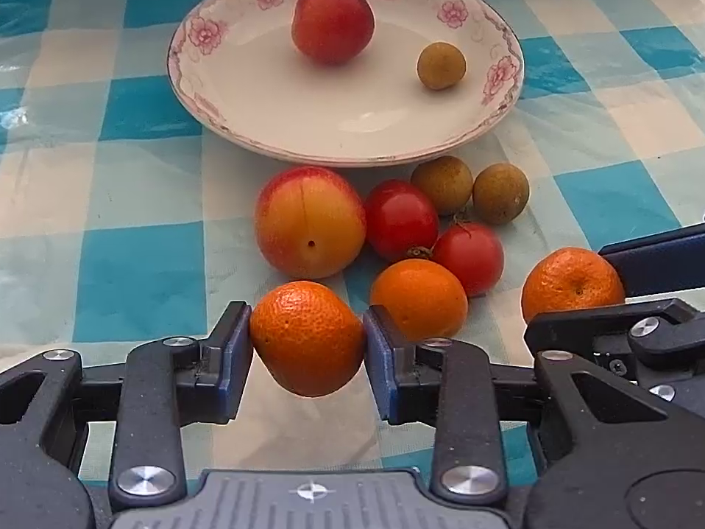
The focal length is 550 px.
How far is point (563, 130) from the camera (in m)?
0.277
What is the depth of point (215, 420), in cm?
10.5
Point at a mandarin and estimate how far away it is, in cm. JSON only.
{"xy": [306, 336], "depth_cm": 13.5}
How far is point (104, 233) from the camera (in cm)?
24.0
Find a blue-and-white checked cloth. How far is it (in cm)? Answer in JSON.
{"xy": [135, 105], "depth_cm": 29.9}
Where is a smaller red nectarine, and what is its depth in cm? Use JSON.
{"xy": [331, 23], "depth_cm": 28.6}
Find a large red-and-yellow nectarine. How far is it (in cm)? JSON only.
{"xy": [309, 222], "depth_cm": 20.2}
